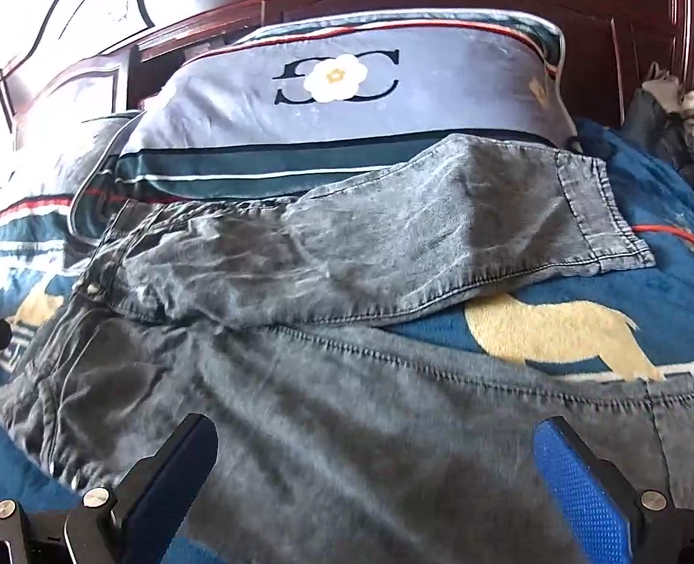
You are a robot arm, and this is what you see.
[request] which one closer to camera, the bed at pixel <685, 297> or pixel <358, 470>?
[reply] Pixel <358, 470>
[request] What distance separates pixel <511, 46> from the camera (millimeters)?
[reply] 428 millimeters
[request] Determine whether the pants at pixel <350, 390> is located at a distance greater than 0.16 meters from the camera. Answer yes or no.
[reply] Yes
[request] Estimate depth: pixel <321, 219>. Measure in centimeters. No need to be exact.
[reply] 39 centimeters
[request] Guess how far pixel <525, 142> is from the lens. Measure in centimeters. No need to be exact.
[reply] 35 centimeters
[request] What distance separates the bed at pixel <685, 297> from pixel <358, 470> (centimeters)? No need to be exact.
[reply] 31 centimeters
